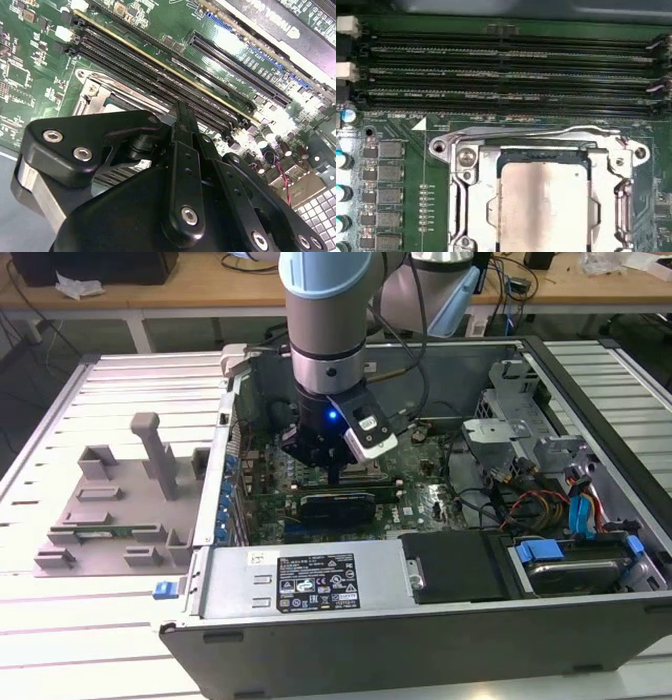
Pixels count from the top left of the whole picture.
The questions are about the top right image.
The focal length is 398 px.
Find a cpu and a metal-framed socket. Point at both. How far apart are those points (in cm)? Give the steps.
Cpu: pixel (544, 210), depth ~ 17.6 cm
Metal-framed socket: pixel (464, 214), depth ~ 17.8 cm
Offset across the image ~ 3.6 cm
Depth offset = 17.8 - 17.6 = 0.2 cm
Total distance = sqrt(offset across the image**2 + depth offset**2) = sqrt(3.6**2 + 0.2**2) = 3.6 cm
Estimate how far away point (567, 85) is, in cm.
18.6
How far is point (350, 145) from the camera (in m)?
0.184
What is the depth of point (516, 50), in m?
0.188
